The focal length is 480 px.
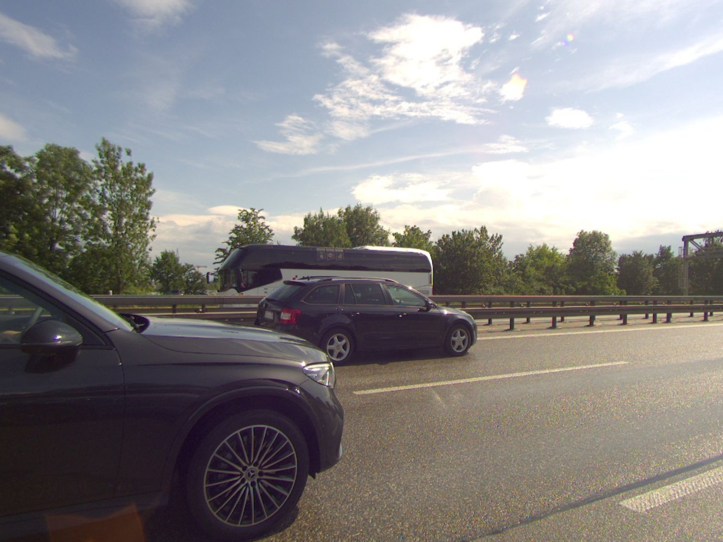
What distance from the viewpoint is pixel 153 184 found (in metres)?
35.3

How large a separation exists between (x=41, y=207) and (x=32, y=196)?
1563mm

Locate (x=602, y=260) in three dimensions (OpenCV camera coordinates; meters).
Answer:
(30.49, -1.28, 61.55)

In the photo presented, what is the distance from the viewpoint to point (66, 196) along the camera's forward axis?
101 feet

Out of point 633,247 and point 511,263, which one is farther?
point 633,247

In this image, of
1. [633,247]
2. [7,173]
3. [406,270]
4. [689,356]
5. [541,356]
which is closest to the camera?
[541,356]

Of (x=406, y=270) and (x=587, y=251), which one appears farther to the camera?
(x=587, y=251)

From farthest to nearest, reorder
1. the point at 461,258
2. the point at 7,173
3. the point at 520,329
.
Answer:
the point at 461,258 > the point at 7,173 > the point at 520,329

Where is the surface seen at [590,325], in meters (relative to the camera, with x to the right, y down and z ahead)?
(7.17, 1.64, 15.16)

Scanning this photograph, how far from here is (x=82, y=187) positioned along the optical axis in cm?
3372

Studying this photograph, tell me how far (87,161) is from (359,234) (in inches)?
898

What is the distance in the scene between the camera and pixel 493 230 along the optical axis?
50645mm

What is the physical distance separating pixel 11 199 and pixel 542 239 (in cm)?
6241

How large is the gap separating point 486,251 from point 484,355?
4825 cm

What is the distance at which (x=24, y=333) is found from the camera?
7.46 ft

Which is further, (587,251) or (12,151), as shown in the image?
(587,251)

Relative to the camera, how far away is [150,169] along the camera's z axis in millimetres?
34502

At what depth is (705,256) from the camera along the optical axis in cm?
7280

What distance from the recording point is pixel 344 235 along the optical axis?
4228cm

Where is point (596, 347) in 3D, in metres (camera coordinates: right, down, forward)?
(5.02, 1.58, 10.34)

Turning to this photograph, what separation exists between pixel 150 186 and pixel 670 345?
33867 mm

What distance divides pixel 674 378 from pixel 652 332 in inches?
280

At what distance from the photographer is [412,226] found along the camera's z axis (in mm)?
61118
